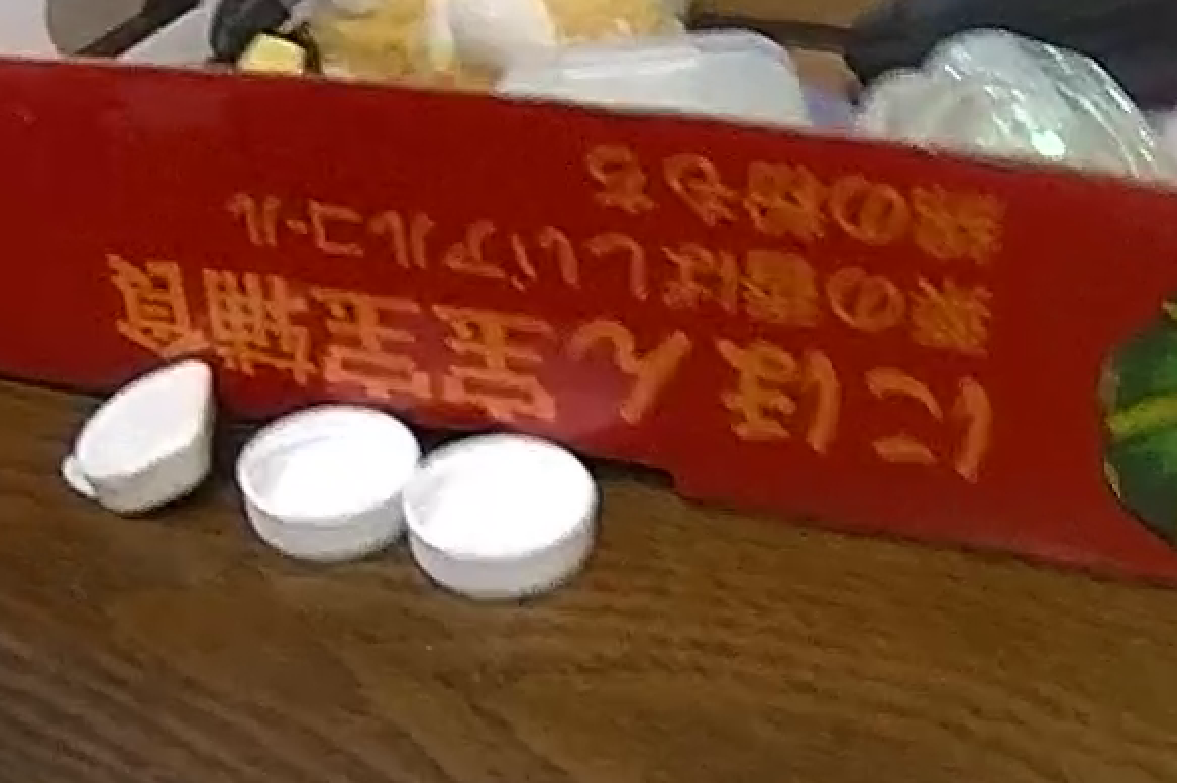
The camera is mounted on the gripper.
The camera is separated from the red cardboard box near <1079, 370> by 8.4 in.
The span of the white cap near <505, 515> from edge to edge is 1.2 in.
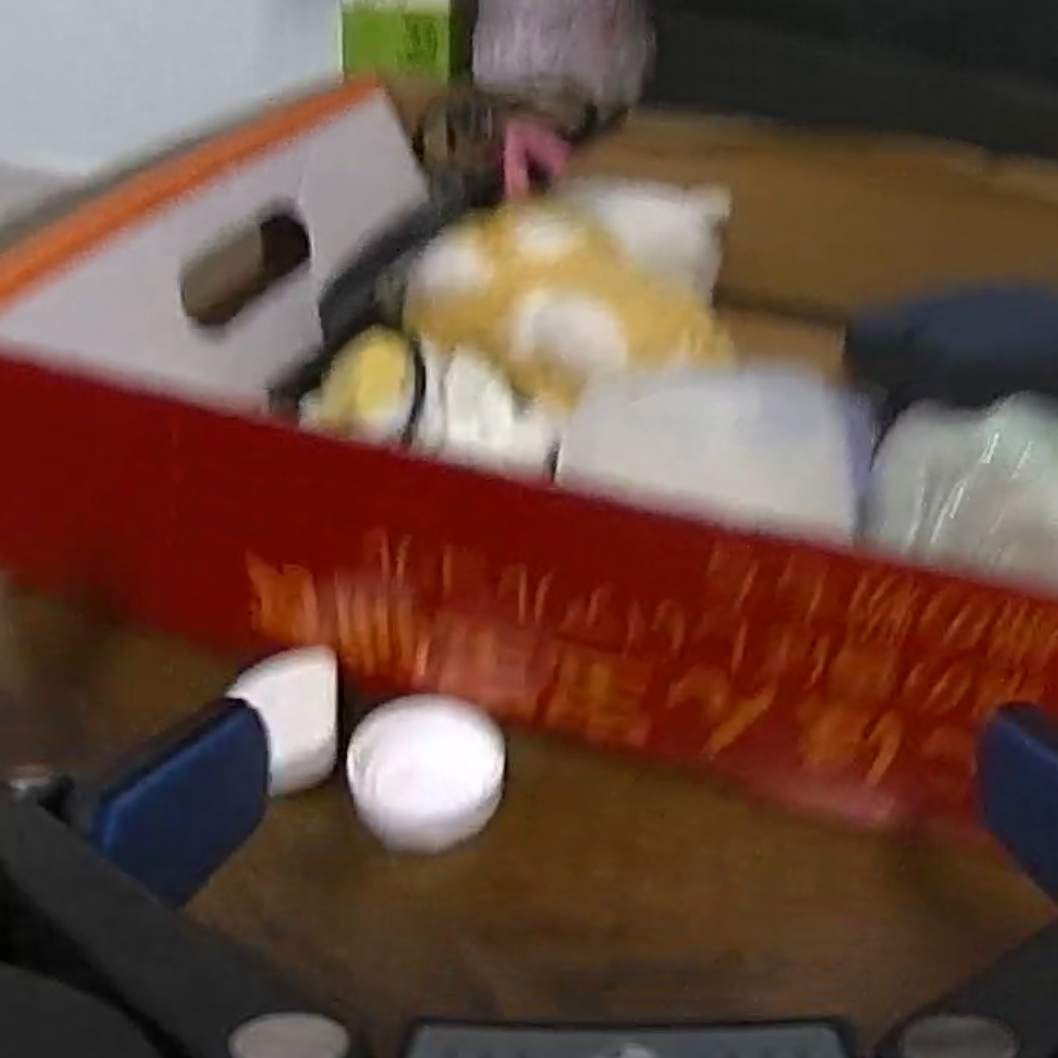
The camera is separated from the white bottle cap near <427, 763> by 8.2 in.
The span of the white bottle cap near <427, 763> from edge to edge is 1.2 in.
